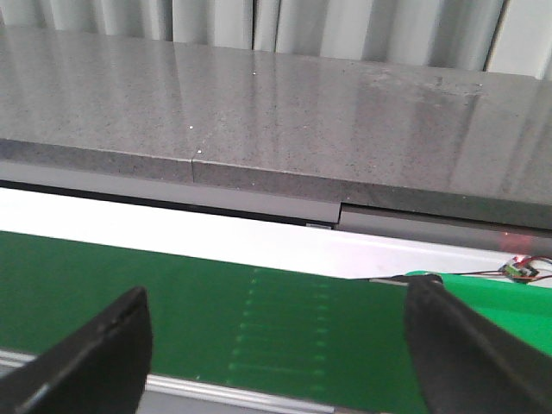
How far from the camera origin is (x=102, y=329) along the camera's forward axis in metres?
0.09

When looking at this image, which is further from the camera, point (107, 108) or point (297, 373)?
point (107, 108)

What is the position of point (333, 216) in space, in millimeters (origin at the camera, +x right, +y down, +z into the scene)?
(81, 27, 631)

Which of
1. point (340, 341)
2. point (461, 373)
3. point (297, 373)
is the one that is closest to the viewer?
point (461, 373)

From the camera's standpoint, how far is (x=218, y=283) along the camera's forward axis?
17.54 inches

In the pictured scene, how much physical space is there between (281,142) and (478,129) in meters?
0.35

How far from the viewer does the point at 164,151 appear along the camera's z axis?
619 mm

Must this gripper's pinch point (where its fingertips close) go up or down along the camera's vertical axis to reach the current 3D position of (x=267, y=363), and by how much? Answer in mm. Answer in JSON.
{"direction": "down", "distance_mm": 113}

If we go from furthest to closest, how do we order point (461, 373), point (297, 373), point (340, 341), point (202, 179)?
1. point (202, 179)
2. point (340, 341)
3. point (297, 373)
4. point (461, 373)

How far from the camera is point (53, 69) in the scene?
0.89 m

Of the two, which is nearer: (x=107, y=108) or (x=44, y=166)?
(x=44, y=166)

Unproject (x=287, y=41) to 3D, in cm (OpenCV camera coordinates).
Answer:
(2.0, -38.2, 103.5)

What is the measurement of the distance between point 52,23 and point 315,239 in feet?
3.12

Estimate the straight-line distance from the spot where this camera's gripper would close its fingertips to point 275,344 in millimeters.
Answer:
290

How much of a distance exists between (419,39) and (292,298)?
802 millimetres

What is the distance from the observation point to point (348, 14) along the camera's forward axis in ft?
3.22

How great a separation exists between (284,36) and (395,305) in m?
0.79

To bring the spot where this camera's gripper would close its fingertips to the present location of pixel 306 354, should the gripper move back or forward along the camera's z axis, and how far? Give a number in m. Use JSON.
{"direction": "forward", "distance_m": 0.263}

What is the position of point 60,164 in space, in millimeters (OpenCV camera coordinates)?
(-329, -51, 641)

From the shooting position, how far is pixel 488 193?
56.4 cm

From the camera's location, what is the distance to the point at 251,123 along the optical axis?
71.2 cm

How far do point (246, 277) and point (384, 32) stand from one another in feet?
2.56

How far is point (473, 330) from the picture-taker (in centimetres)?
8.5

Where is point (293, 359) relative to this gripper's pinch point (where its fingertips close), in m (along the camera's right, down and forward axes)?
(0.012, 0.111, 0.259)

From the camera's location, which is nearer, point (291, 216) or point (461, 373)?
point (461, 373)

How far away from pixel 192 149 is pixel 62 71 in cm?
44.8

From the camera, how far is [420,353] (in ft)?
0.35
